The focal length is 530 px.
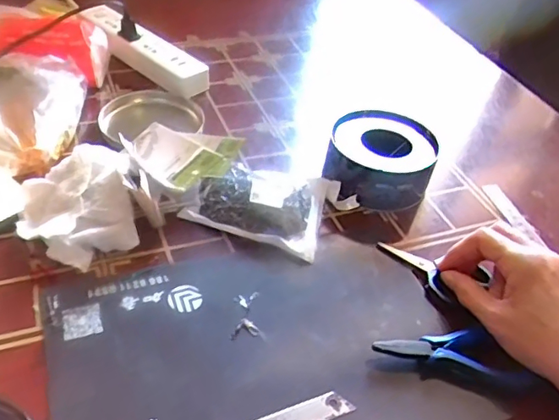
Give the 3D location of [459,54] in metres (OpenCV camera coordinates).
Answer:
(0.308, -0.266, 0.928)

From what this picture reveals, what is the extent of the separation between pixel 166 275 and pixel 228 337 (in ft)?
0.27

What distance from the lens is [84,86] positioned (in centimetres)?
63.0

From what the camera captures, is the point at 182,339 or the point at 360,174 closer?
the point at 182,339

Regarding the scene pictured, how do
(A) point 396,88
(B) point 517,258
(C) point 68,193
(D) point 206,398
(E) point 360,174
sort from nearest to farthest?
(D) point 206,398
(B) point 517,258
(C) point 68,193
(E) point 360,174
(A) point 396,88

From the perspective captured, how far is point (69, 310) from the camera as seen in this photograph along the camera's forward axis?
16.38 inches

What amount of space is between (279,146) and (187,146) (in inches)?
4.44

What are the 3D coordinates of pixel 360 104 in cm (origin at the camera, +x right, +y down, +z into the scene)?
(18.4, -24.0, 122.5)

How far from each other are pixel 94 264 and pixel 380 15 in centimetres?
87.5

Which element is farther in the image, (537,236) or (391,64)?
(391,64)

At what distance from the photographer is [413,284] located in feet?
1.58

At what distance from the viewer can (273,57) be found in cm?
79.4

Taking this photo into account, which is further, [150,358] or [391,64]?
[391,64]

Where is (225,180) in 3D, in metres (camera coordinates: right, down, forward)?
(-0.052, -0.028, 0.512)

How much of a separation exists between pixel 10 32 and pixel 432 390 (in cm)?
60.2

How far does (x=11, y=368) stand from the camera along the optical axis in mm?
374

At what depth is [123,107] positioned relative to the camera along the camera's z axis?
0.61 m

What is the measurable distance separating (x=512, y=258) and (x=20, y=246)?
0.41 metres

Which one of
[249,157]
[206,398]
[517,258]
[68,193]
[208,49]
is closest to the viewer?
[206,398]

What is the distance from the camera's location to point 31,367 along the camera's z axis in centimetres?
37.5

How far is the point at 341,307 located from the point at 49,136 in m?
0.34

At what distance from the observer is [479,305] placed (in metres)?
0.43

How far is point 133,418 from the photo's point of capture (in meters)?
0.36
